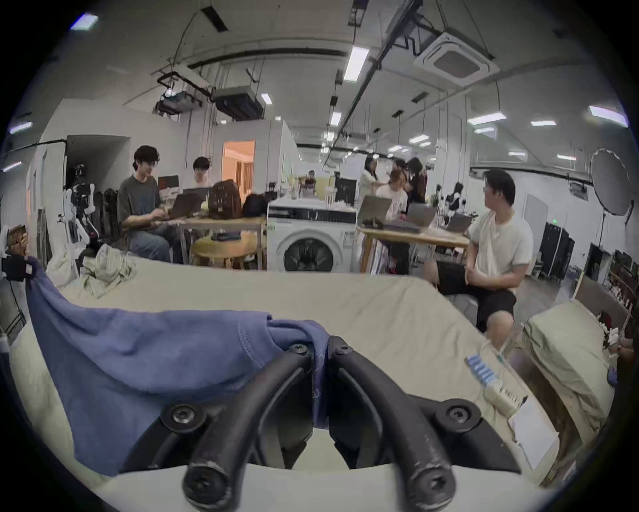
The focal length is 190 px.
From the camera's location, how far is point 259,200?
4.171 ft

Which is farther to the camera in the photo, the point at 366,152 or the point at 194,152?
the point at 366,152

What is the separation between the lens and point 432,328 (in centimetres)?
55.9

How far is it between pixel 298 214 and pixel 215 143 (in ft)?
19.480

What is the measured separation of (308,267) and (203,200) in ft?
3.442

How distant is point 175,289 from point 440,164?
6.977m

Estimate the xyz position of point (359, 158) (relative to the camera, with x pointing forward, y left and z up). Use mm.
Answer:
(7108, -1656, 4056)

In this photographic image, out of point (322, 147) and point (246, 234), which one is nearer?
point (246, 234)

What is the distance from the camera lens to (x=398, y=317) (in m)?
0.614

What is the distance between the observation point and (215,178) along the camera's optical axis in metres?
5.303

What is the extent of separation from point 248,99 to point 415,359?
19.035ft

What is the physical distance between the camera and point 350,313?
62.5 cm

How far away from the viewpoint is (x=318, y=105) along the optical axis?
5.773 m

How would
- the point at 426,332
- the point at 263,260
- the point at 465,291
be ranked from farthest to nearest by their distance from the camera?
1. the point at 263,260
2. the point at 465,291
3. the point at 426,332

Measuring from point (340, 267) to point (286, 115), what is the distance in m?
7.214

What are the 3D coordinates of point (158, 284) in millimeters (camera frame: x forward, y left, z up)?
(632, 712, -126)

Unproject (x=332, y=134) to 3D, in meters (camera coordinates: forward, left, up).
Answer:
(6.526, -0.537, 4.807)

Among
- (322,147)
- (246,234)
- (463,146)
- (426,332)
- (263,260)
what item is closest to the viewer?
(426,332)

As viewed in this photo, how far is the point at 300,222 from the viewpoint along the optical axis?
1183 mm

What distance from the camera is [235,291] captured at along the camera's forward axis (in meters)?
0.696

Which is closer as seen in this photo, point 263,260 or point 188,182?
point 263,260

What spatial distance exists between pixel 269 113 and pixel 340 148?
315.6cm

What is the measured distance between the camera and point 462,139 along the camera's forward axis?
4242mm
